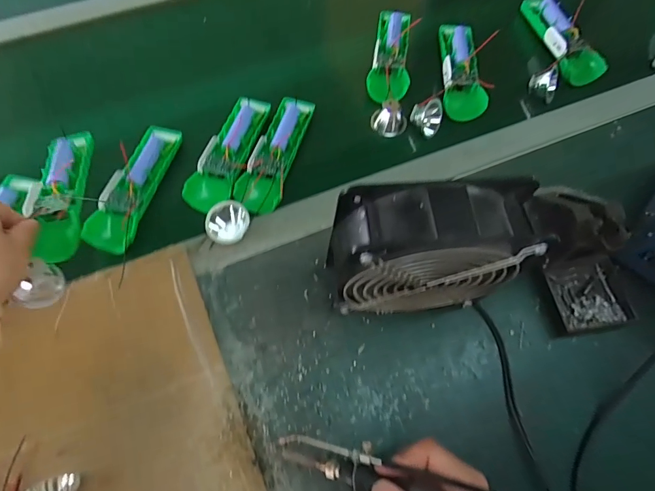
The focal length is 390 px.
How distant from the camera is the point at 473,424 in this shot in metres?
0.356

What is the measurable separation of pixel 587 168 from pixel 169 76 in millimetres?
572

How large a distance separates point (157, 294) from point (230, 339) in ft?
0.280

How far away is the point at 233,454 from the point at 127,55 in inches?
21.94

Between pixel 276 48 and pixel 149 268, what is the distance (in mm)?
374

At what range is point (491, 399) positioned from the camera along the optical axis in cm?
36.5

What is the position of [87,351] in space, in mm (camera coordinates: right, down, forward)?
(-225, 100, 344)

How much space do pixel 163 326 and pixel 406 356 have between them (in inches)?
9.25

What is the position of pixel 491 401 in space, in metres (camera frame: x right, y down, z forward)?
(0.149, 0.144, 0.365)

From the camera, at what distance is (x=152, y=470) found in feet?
1.009

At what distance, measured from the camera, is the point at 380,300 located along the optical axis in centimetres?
35.1

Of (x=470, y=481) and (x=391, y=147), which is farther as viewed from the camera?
(x=391, y=147)

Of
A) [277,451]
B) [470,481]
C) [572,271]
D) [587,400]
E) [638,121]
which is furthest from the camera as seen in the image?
[638,121]

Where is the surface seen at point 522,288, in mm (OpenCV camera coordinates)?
(193, 45, 410)

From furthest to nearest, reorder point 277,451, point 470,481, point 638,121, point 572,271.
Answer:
point 638,121 > point 572,271 > point 277,451 > point 470,481

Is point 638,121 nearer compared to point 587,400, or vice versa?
point 587,400

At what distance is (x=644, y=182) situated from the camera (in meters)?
0.461

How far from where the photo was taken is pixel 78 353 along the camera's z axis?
1.121 feet

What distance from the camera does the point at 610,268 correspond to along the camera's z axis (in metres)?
0.410

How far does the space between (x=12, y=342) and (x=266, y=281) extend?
242 mm

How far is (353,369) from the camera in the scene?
14.46 inches

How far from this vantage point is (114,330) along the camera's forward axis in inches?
13.96

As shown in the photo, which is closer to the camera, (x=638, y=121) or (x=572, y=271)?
(x=572, y=271)
